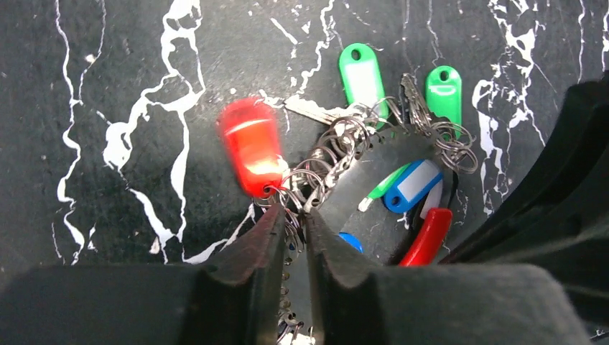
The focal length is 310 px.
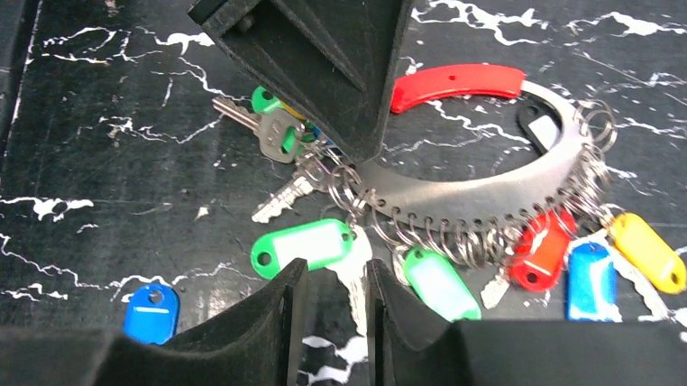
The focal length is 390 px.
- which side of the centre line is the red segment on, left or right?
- right
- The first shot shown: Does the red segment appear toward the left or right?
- right
